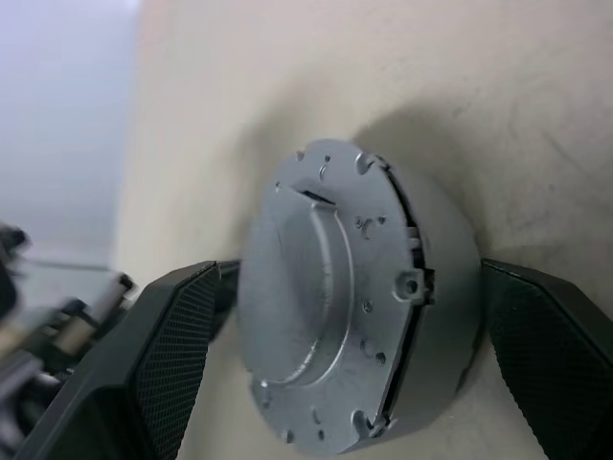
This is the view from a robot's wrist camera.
I'd like the distance from the camera to the motor housing at [435, 288]. Report lengths in cm. Round it. Answer in JSON.
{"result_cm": 8}
I'd like the distance from the camera to pixel [233, 213]. Report lengths in cm. Round it. Answer in JSON.
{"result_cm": 24}
Tell me the distance from the camera to pixel [350, 305]. Report lengths in cm. Round it. Answer in JSON.
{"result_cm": 9}
Tell me the distance from the viewpoint to pixel [223, 249]. Report lengths in cm. Round it. Answer in JSON.
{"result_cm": 25}
How far off is pixel [543, 192] from whoever took this picture (cm)? Round it. Answer in JSON.
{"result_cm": 9}
